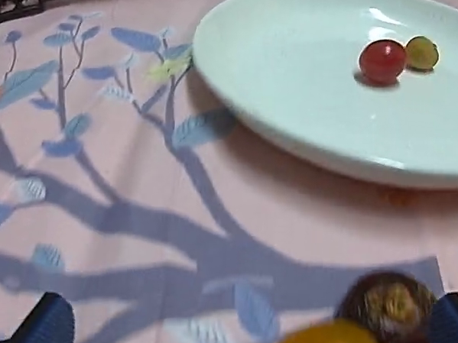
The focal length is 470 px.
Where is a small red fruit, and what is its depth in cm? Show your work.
Location: (383, 58)
Edges: (358, 63), (406, 63)
Size in the image = 406 - 358 = 48 px
True size ≈ 3.3 cm
Distance from the camera = focal length · true size / size in the image = 470 · 3.3 / 48 = 32.3 cm
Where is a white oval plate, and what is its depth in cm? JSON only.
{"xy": [277, 51], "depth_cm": 33.7}
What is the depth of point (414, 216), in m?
0.226
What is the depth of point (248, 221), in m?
0.220
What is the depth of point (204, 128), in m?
0.269
